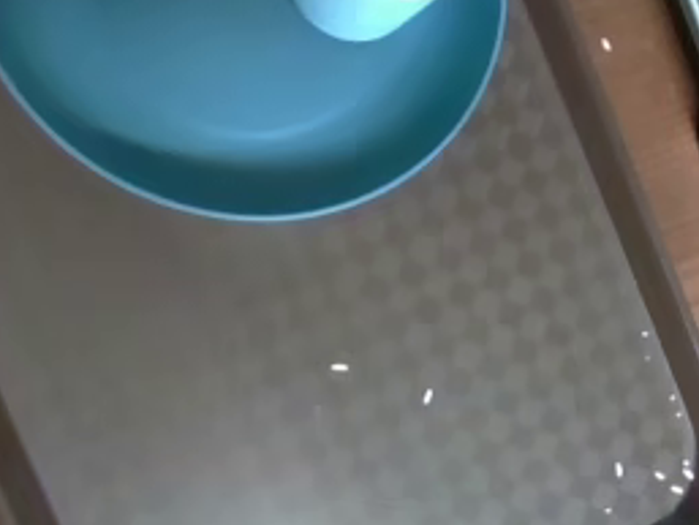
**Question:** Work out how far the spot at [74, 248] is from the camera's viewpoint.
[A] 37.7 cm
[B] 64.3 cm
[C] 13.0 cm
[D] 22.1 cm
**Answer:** [A] 37.7 cm

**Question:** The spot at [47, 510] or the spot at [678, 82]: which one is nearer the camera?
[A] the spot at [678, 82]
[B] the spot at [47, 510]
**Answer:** [B] the spot at [47, 510]

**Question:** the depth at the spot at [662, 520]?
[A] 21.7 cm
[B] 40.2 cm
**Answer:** [B] 40.2 cm

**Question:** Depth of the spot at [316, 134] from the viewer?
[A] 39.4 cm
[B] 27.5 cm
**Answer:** [A] 39.4 cm

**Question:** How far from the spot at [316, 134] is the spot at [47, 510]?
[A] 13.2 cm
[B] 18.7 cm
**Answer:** [B] 18.7 cm

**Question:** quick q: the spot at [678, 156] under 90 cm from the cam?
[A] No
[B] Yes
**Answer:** [B] Yes

